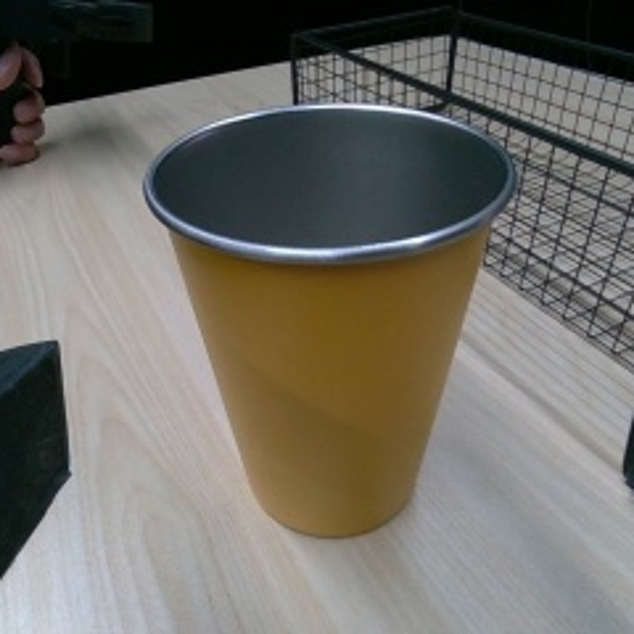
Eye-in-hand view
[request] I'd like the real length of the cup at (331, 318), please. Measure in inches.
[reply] 4.2 in
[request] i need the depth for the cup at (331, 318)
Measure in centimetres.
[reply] 11.7 cm
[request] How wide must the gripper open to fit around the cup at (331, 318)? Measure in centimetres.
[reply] 7.1 cm
